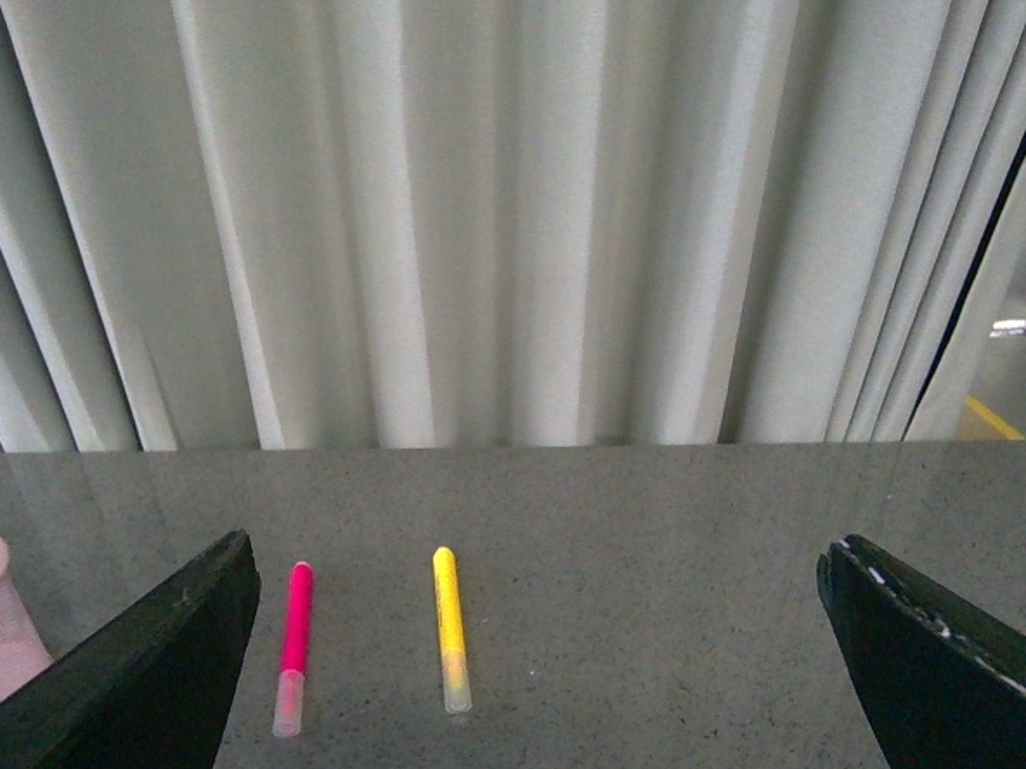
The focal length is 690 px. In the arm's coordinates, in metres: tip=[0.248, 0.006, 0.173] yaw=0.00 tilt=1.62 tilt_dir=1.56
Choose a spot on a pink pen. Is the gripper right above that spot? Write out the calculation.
Pink pen: pixel (295, 641)
Where the gripper would land: below the picture
Offset right in the picture ≈ -0.129 m
Offset up in the picture ≈ 0.243 m
Picture right, in the arm's axes = (cos(yaw), sin(yaw)) = (cos(0.00), sin(0.00)) = (1.000, 0.000)
Picture up, in the arm's axes = (-sin(yaw), cos(yaw)) = (0.000, 1.000)
Move = offset right * picture right + offset up * picture up = -0.129 * (1.000, 0.000) + 0.243 * (0.000, 1.000) = (-0.129, 0.243) m
Target = tip + move = (0.248, 0.006) + (-0.129, 0.243) = (0.119, 0.249) m
Distance to move = sqrt((-0.129)^2 + 0.243^2) = 0.275 m
Lined up (within 0.02 m)? 0.275 >= 0.02, so no
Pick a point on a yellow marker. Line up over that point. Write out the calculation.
Yellow marker: pixel (449, 624)
Where the gripper would land: below the picture
Offset right in the picture ≈ -0.031 m
Offset up in the picture ≈ 0.258 m
Picture right, in the arm's axes = (cos(yaw), sin(yaw)) = (cos(0.00), sin(0.00)) = (1.000, 0.000)
Picture up, in the arm's axes = (-sin(yaw), cos(yaw)) = (0.000, 1.000)
Move = offset right * picture right + offset up * picture up = -0.031 * (1.000, 0.000) + 0.258 * (0.000, 1.000) = (-0.031, 0.258) m
Target = tip + move = (0.248, 0.006) + (-0.031, 0.258) = (0.217, 0.264) m
Distance to move = sqrt((-0.031)^2 + 0.258^2) = 0.260 m
Lined up before moving (within 0.02 m)? 0.260 >= 0.02, so no
